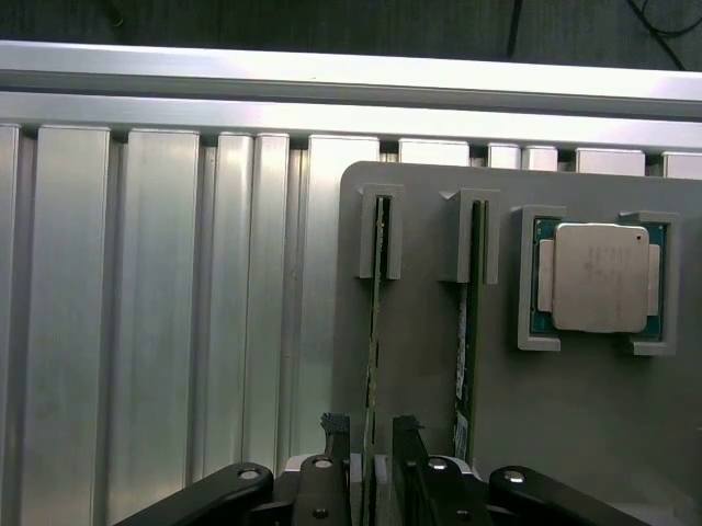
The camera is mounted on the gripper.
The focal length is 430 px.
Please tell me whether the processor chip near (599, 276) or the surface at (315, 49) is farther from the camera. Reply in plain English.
It's the surface at (315, 49).

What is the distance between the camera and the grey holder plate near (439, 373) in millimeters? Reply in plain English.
The grey holder plate near (439, 373) sits about 180 millimetres away.

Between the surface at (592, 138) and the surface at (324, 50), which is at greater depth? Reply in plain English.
It's the surface at (324, 50).

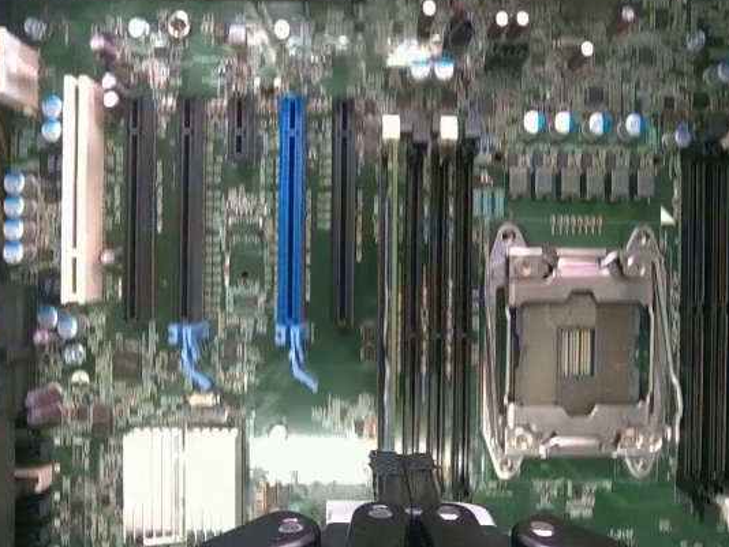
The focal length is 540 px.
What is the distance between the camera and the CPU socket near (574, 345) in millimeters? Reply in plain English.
The CPU socket near (574, 345) sits about 218 millimetres away.

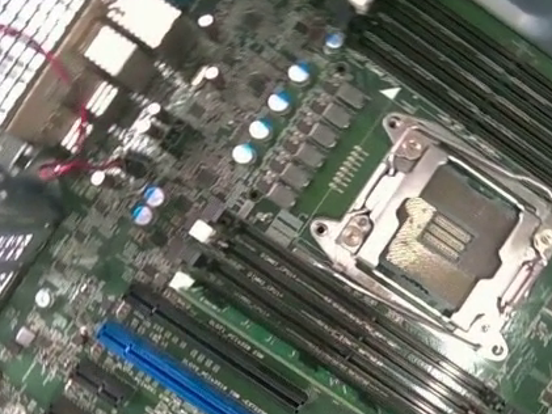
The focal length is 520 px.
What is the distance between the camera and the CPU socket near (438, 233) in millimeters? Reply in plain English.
The CPU socket near (438, 233) sits about 220 millimetres away.

